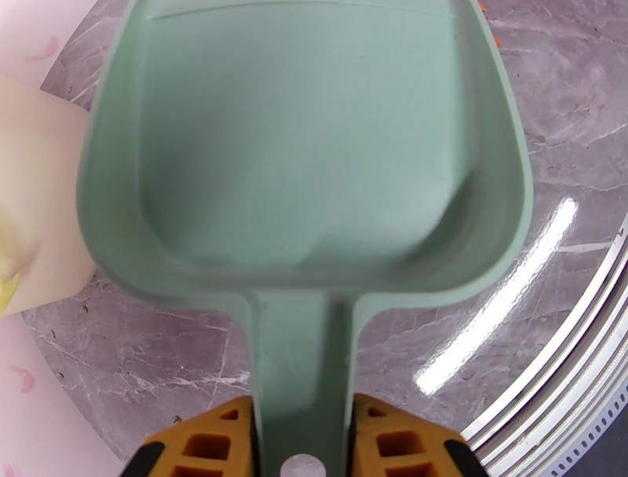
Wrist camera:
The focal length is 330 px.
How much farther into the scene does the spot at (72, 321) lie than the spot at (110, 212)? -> 0.228m
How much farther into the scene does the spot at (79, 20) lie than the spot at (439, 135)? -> 0.203m
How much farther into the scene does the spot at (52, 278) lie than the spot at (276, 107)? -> 0.123m
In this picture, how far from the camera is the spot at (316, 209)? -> 0.110m
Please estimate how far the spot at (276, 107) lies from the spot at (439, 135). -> 0.058m
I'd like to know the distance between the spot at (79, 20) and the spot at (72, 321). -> 0.444m
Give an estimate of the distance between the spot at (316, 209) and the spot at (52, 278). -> 0.269m
